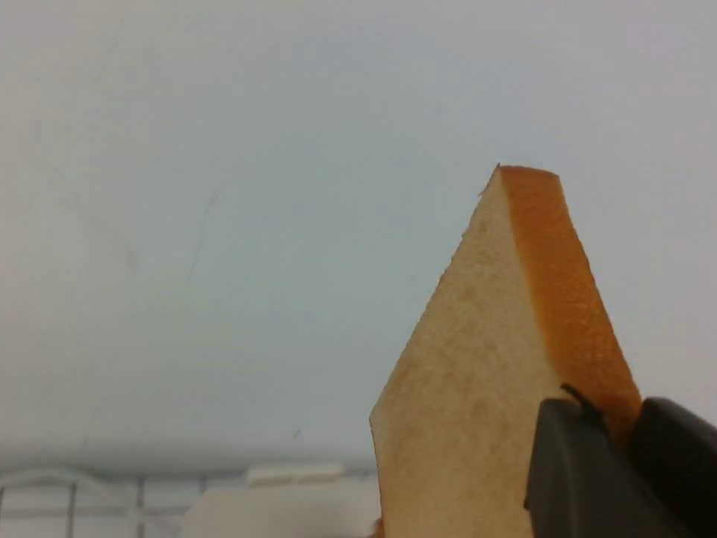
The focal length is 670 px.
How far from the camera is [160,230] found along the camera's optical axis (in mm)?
431

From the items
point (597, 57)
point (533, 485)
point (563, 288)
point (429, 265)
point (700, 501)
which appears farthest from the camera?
point (429, 265)

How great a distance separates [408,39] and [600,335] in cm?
29.9

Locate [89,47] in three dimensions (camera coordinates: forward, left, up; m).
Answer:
(0.354, 0.141, 0.116)

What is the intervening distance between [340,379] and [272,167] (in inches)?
8.10

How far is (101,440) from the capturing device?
523mm

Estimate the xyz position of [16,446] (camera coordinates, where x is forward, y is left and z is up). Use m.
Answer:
(0.504, 0.258, -0.134)

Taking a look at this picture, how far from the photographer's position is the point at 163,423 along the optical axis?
53.1 cm

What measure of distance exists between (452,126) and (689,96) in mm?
170

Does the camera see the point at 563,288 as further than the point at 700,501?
Yes

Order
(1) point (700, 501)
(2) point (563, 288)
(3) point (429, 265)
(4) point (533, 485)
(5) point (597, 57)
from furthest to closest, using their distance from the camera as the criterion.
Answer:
1. (3) point (429, 265)
2. (5) point (597, 57)
3. (2) point (563, 288)
4. (4) point (533, 485)
5. (1) point (700, 501)

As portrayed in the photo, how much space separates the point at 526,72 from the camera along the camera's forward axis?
424 millimetres

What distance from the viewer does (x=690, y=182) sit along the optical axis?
1.702 feet

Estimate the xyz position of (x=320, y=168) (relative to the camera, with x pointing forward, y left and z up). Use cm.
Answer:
(43.2, 2.5, 6.4)

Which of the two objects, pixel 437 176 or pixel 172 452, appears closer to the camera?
pixel 437 176

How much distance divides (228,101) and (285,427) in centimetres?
29.1

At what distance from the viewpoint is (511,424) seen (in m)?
0.142

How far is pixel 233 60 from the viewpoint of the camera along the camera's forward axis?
1.233 feet

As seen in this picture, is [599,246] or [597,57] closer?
[597,57]

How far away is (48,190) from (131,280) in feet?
0.265

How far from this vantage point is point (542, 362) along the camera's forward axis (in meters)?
0.132

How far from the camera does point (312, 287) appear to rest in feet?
1.606

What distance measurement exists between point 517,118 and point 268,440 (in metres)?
0.330
